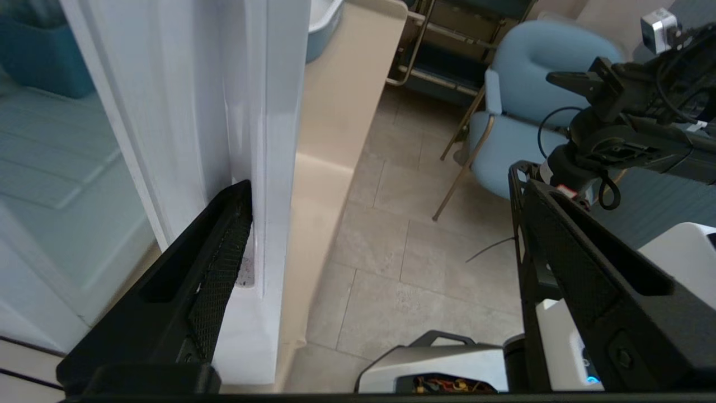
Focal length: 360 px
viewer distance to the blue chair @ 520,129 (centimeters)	165
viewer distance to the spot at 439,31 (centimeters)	205
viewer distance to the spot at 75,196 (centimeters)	33
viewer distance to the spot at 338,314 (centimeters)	130
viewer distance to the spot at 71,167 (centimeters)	34
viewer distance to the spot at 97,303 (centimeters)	29
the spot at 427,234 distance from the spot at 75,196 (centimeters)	146
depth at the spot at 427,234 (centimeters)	166
